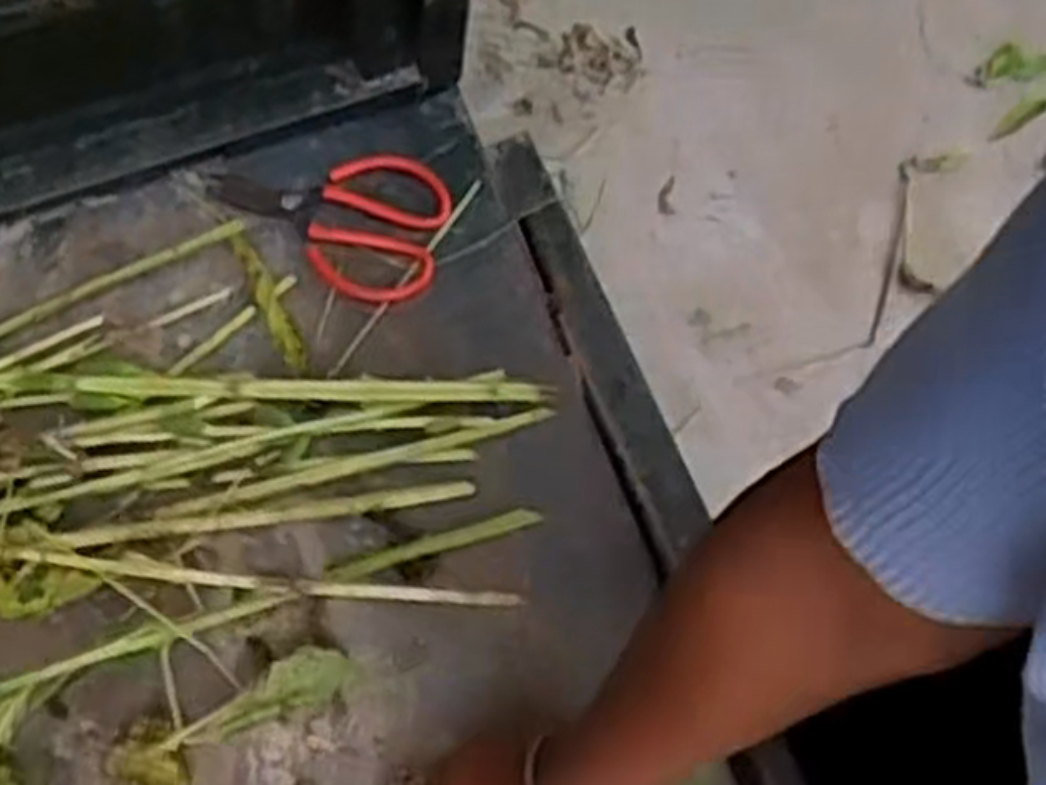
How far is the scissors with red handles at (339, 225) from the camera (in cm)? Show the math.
Endpoints: (219, 202), (440, 176)
True span ≈ 14.6 cm
Apparent span = √((440 - 219)² + (202 - 176)²) = 223 px
Focal length ≈ 1240 px
Depth = focal length · true span / apparent span = 1240 · 14.6 / 223 = 81.2 cm
